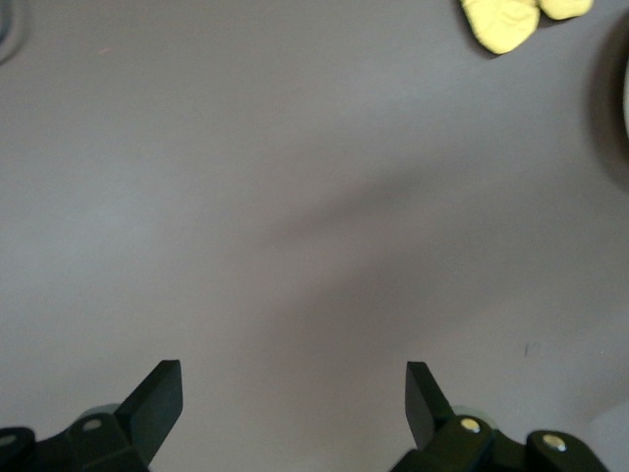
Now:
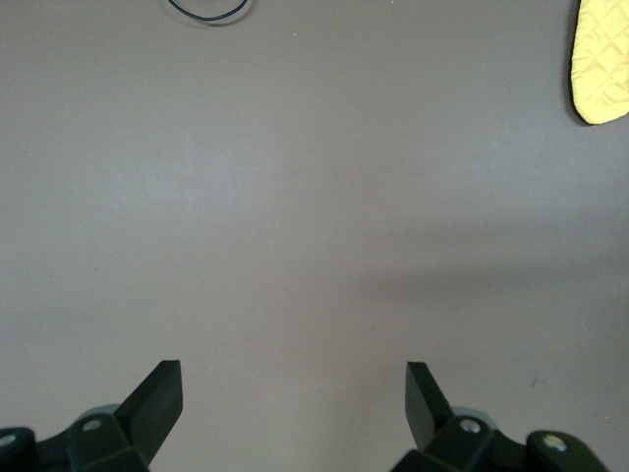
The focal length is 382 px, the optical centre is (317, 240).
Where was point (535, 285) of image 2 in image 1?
[497, 252]
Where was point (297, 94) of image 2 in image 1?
[140, 131]
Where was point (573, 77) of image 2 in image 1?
[466, 4]
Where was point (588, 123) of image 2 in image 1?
[497, 54]
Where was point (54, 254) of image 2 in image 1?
out of view
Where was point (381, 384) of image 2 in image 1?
[374, 423]
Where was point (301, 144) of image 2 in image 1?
[172, 192]
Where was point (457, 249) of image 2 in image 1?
[404, 246]
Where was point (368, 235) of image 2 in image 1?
[298, 271]
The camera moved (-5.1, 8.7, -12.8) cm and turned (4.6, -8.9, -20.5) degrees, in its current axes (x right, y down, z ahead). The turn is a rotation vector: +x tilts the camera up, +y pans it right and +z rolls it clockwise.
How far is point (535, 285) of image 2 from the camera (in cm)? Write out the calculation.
Same point in image 1: (497, 252)
Lens distortion: small
Corrected for the turn = (497, 252) rotated by (-4.6, 8.9, 20.5) degrees = (554, 365)
Shift in y = 365 - 285 = 80 px
Pixels from centre = 365 - 240 = 125 px
Depth = (focal length · move down - pixels from centre · move ahead) / shift = (382 · 8.7 - 125 · (-12.8)) / 80 = (3323.4 - (-1600)) / 80 = 4923.4 / 80 = 61.5 cm
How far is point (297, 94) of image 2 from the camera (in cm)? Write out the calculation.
Same point in image 1: (140, 131)
Lens distortion: small
Corrected for the turn = (140, 131) rotated by (-4.6, 8.9, 20.5) degrees = (249, 127)
Shift in x = 249 - 297 = -48 px
Pixels from centre = 249 - 317 = -68 px
Depth = (focal length · move right - pixels from centre · move ahead) / shift = (382 · (-5.1) - (-68) · (-12.8)) / (-48) = (-1948.2 - 870.4) / (-48) = -2818.6 / (-48) = 58.7 cm
